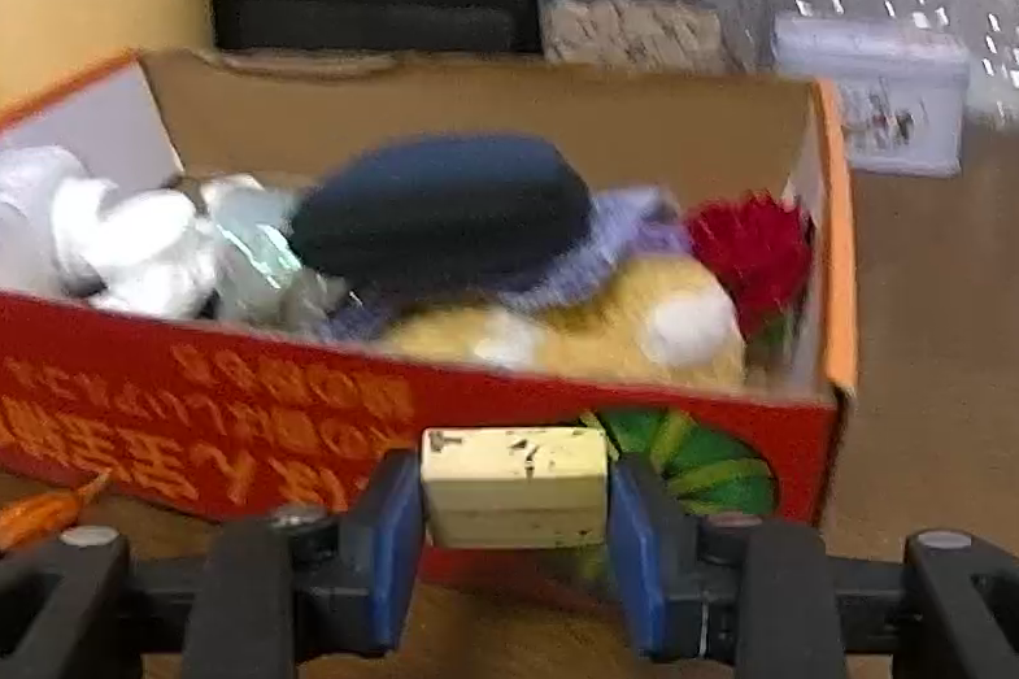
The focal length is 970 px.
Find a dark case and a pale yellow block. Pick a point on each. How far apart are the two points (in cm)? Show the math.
Dark case: at (444, 203), depth ~ 21.9 cm
Pale yellow block: at (512, 486), depth ~ 13.8 cm
Difference across the image ~ 4.8 cm
Depth difference = 21.9 - 13.8 = 8.1 cm
Straight-line distance = sqrt(difference across the image**2 + depth difference**2) = sqrt(4.8**2 + 8.1**2) = 9.4 cm
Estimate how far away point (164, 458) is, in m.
0.236
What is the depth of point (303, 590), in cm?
9.3
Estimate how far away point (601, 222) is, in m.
0.238
